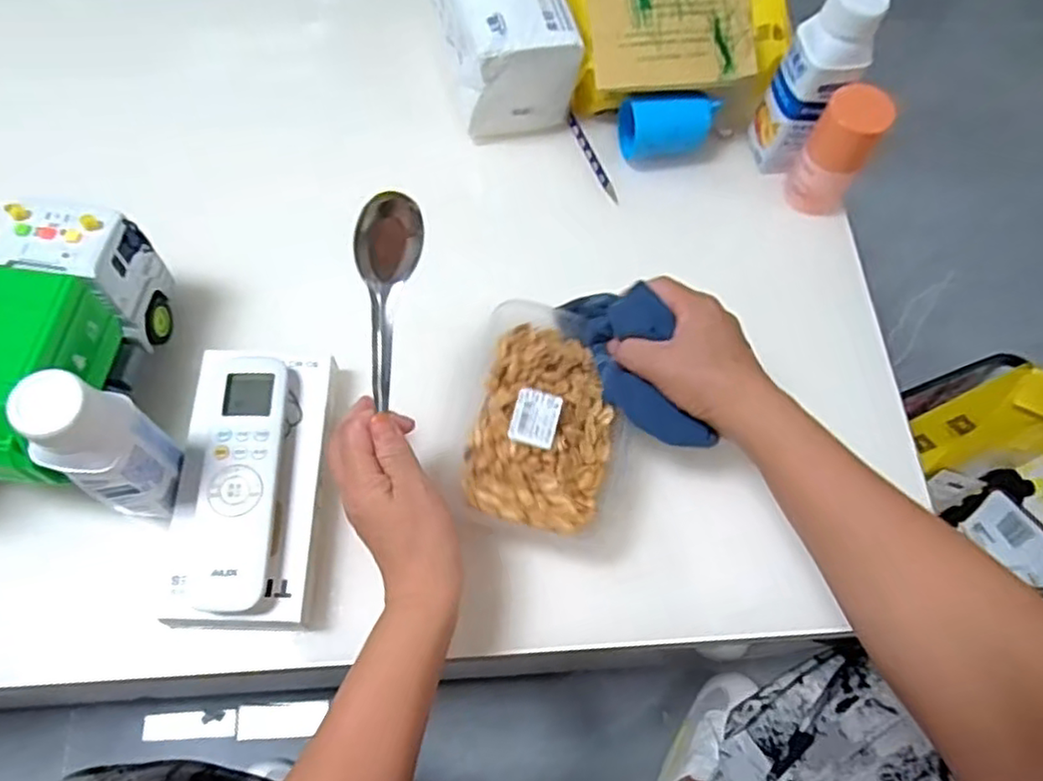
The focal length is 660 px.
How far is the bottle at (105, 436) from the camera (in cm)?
39.0
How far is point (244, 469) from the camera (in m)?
0.42
